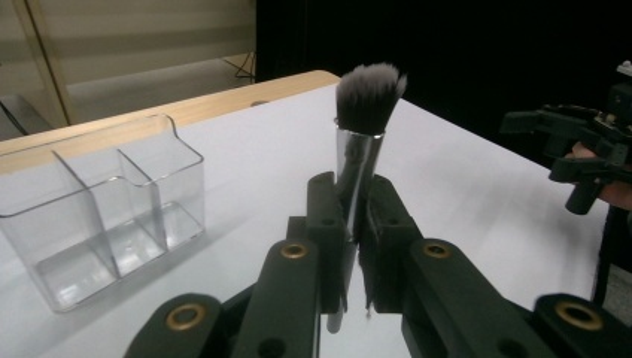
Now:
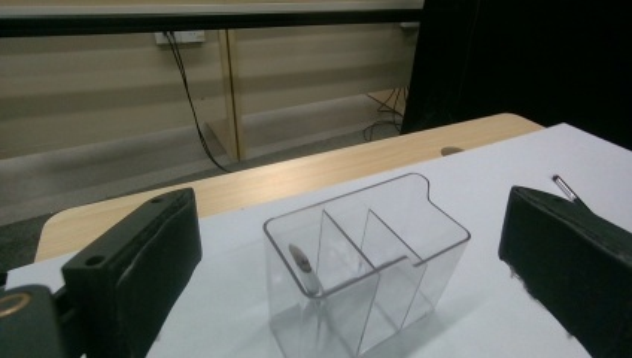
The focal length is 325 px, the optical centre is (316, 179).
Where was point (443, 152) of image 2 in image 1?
[251, 105]
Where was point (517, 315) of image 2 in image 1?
[275, 223]
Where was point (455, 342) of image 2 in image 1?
[218, 251]
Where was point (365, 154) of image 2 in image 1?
[175, 111]
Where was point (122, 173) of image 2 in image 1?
out of view
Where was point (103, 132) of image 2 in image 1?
out of view
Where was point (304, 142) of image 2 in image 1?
hidden
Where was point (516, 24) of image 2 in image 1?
out of view
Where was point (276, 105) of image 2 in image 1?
[112, 72]
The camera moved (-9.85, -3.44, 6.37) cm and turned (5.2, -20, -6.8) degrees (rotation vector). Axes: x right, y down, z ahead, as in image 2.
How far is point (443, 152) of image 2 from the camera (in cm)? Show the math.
In image 1: (251, 105)
Lens distortion: small
Without the rotation = (251, 105) rotated by (-5.2, 20, 6.8) degrees = (373, 136)
Shift in x = 373 - 443 = -70 px
Pixels from centre = 373 - 316 = 57 px
Depth = (focal length * move right - pixels from centre * move ahead) / shift = (325 * (-9.85) - 57 * 6.37) / (-70) = (-3201.25 - 363.09) / (-70) = -3564.34 / (-70) = 50.9 cm
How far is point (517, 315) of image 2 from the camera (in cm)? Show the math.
In image 1: (275, 223)
Lens distortion: small
Without the rotation = (275, 223) rotated by (-5.2, 20, 6.8) degrees = (383, 256)
Shift in x = 383 - 517 = -134 px
Pixels from centre = 383 - 316 = 67 px
Depth = (focal length * move right - pixels from centre * move ahead) / shift = (325 * (-9.85) - 67 * 6.37) / (-134) = (-3201.25 - 426.79) / (-134) = -3628.04 / (-134) = 27.1 cm
